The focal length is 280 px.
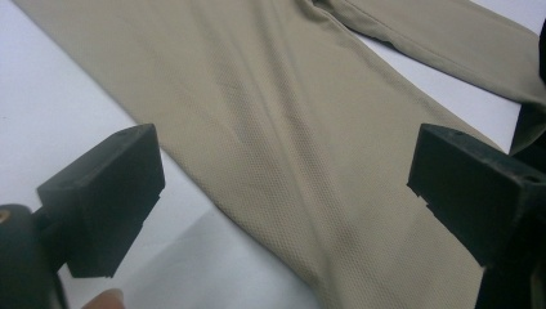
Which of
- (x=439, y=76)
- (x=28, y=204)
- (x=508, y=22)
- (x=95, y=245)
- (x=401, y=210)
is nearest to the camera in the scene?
(x=95, y=245)

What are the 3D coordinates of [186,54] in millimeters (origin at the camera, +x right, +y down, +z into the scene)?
(-55, -63, 175)

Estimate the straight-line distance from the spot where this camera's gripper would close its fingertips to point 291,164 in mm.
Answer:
34

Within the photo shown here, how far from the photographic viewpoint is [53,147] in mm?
123

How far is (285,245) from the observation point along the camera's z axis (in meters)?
0.12

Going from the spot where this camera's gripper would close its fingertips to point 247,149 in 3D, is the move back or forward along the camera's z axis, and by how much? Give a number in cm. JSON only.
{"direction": "forward", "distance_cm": 3.2}

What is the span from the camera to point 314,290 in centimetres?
10.6

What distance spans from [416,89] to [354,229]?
12.6cm

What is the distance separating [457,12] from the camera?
285mm

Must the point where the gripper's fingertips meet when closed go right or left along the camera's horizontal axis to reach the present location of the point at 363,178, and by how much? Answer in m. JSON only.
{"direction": "right", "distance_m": 0.041}

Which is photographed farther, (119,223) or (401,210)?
(401,210)

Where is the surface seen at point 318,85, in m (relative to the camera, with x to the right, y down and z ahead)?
(0.029, -0.044, 0.180)

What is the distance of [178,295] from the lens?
0.324 feet

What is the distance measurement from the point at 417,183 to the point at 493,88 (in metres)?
0.19

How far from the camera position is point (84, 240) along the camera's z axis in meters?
0.06

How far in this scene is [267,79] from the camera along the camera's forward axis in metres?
0.17

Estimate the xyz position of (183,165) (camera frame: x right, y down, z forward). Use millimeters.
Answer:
(-41, 5, 129)

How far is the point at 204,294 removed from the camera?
10.0cm

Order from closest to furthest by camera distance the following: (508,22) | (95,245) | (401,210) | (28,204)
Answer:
1. (95,245)
2. (28,204)
3. (401,210)
4. (508,22)

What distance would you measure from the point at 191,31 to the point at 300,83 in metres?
0.08

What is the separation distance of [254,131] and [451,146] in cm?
9.3

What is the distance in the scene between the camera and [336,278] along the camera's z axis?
0.11 meters

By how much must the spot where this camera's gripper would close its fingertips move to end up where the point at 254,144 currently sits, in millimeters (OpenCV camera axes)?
(-14, 0, 35)

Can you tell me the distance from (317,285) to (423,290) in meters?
0.04

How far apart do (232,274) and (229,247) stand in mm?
10

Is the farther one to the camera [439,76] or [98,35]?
[439,76]

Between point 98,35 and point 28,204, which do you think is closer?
point 28,204
